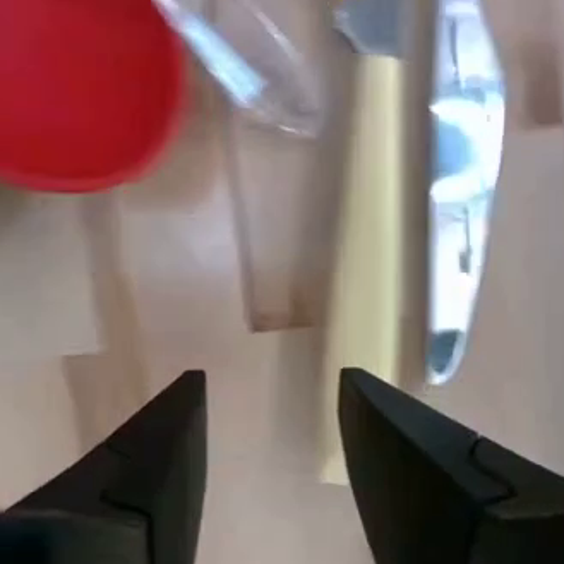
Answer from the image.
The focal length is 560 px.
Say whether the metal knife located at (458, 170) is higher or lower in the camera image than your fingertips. higher
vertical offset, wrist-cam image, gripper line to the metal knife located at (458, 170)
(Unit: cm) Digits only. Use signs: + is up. 3.7
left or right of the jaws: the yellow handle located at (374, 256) right
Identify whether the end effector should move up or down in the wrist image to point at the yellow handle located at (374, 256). up
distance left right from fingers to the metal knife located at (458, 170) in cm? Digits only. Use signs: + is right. 4.8
